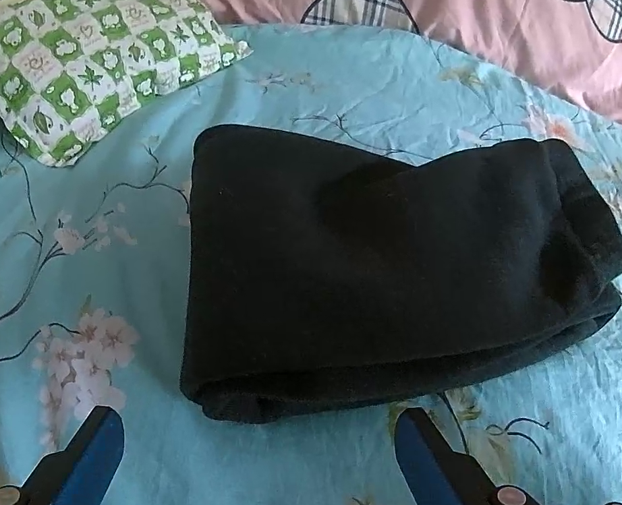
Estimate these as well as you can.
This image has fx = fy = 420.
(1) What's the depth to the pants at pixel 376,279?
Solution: 16.6 centimetres.
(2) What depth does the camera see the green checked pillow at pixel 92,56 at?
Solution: 36.2 centimetres.
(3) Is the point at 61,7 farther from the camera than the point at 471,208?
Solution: Yes.
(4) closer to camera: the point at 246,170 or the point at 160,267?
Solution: The point at 246,170.
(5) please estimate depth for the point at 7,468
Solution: 12.9 centimetres.
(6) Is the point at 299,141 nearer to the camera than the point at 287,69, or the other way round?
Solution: The point at 299,141.
